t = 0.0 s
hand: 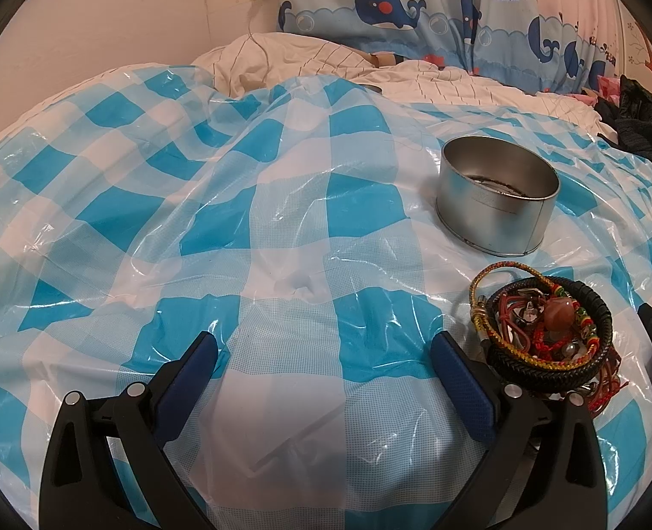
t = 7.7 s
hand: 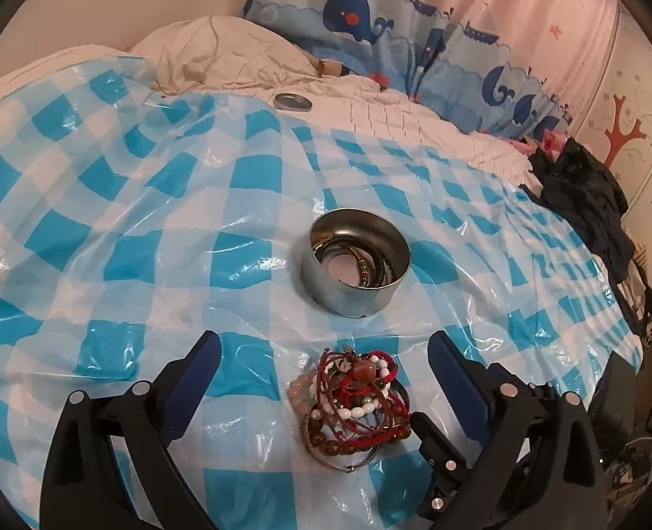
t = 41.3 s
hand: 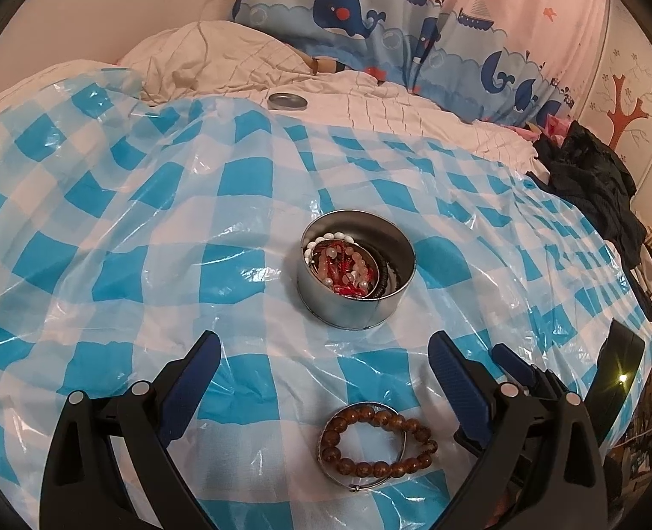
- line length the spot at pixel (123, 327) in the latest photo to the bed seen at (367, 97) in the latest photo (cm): 84
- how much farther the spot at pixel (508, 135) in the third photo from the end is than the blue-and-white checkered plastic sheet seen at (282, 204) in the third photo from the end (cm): 7
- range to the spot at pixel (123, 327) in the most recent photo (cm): 16
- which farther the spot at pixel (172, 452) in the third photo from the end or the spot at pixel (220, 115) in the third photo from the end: spot at pixel (220, 115) in the third photo from the end
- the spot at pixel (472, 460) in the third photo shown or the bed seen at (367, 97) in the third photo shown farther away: bed seen at (367, 97) in the third photo shown
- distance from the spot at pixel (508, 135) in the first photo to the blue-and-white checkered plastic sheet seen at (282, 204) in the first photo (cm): 30
